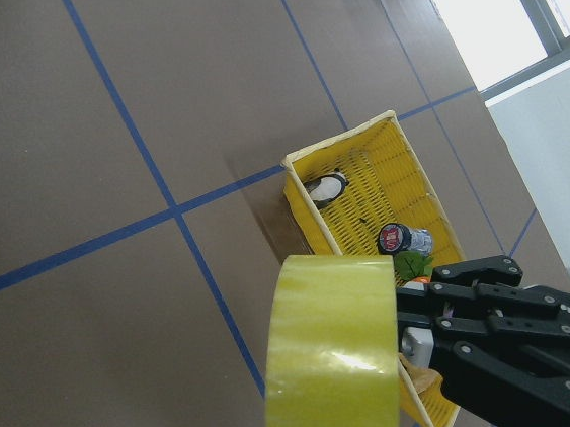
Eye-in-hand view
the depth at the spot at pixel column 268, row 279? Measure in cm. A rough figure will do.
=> That's 54 cm.
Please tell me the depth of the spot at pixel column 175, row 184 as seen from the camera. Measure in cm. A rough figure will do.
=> It's roughly 49 cm from the lens.
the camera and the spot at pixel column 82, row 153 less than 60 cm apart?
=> yes
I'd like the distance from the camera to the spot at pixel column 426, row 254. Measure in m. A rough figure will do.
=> I'd say 0.73 m.
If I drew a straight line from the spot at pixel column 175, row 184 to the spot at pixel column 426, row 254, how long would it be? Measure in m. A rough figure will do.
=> About 0.42 m apart.
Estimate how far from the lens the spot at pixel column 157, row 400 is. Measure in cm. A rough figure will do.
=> 40 cm or so.
